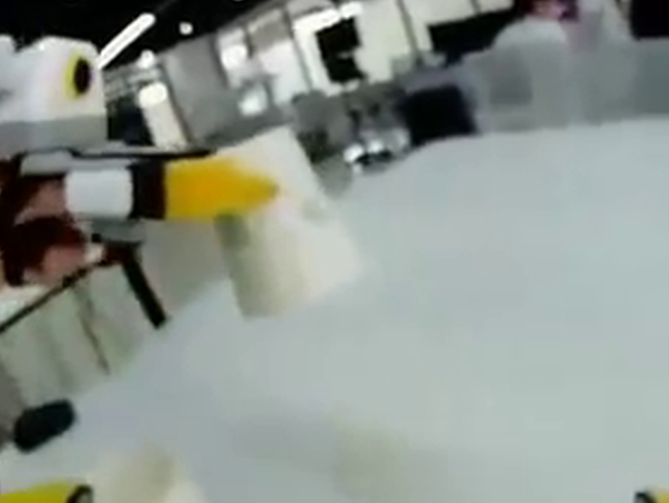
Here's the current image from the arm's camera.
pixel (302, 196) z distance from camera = 252 millimeters
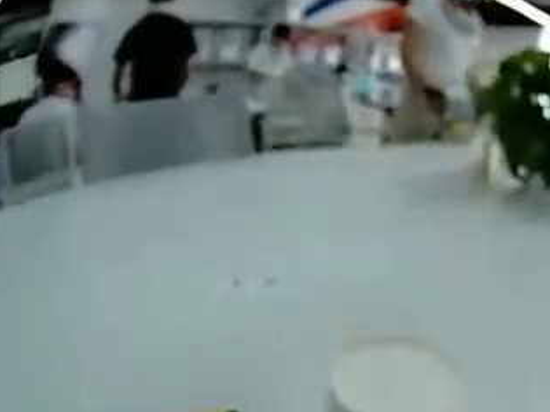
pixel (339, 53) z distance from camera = 5077 millimeters
